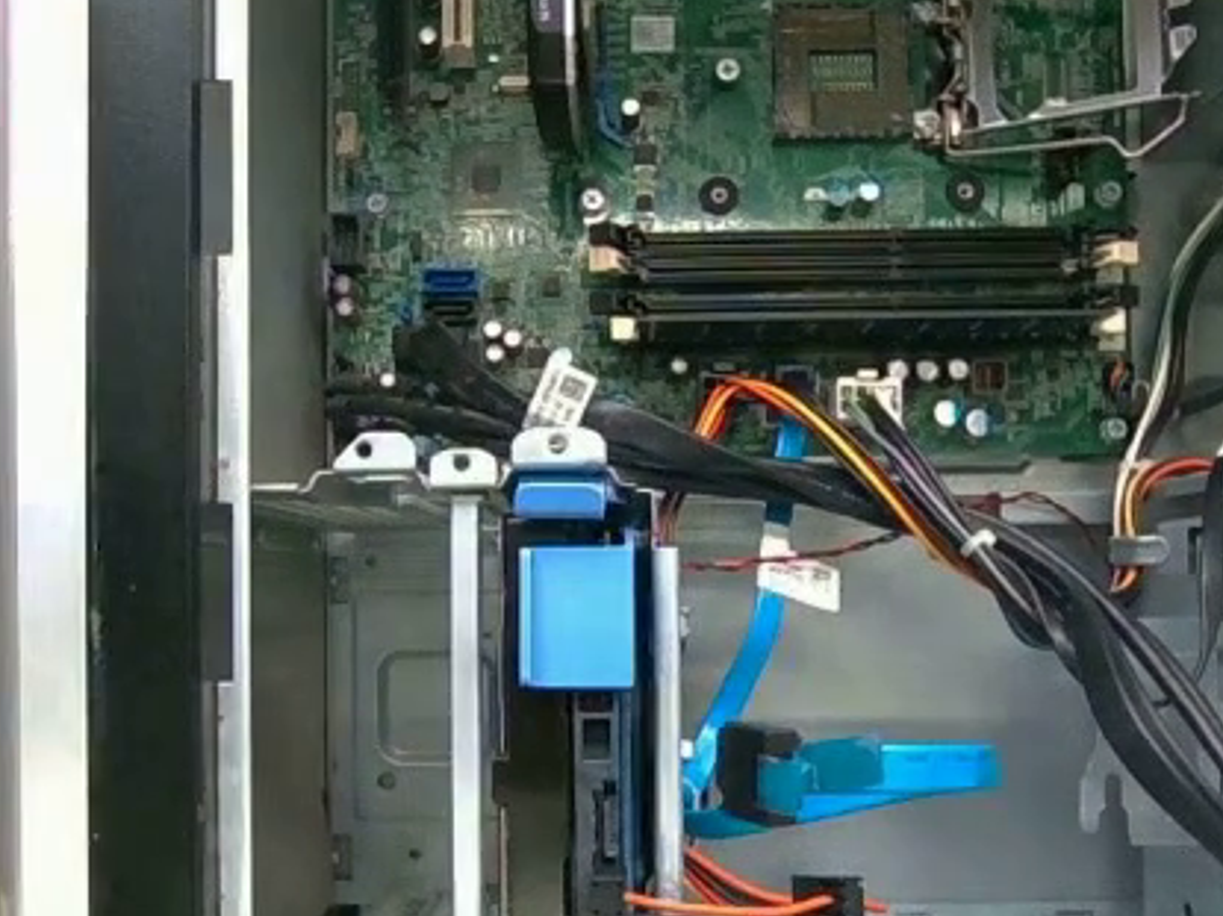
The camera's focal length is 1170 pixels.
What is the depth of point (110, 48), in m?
0.204
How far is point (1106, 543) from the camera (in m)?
0.362
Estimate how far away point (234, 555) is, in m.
0.209
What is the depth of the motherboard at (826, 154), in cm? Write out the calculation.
Actual size ≈ 24.0 cm
Edges: (334, 154), (1124, 154)
Size in pixels = 1124 − 334 = 790 px
Distance from the camera = focal length × actual size ÷ size in pixels = 1170 × 24.0 ÷ 790 = 35.5 cm
